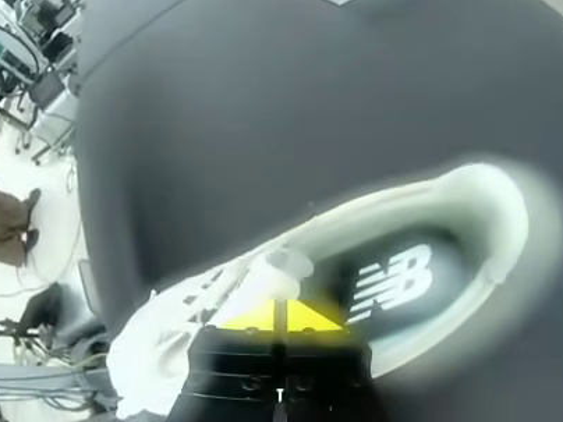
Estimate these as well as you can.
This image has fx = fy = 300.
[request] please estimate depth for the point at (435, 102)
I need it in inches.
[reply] 8.7in
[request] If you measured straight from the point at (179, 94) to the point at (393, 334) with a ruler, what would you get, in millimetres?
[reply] 321mm
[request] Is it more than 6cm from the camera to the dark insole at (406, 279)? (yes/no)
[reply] yes
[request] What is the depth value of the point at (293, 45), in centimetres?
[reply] 28.3cm
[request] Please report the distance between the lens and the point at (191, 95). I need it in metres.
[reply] 0.303m
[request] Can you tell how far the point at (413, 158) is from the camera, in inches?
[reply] 8.4in
